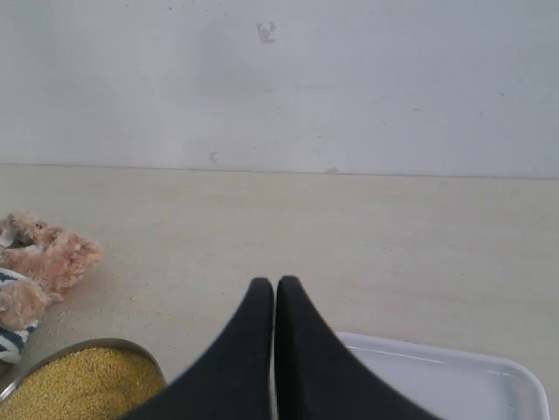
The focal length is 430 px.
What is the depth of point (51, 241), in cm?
55.5
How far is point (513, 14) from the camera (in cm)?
51.7
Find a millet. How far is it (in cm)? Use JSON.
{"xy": [84, 385], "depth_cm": 37.2}
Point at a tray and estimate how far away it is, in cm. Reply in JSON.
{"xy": [472, 381], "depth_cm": 37.8}
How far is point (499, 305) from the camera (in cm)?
44.4
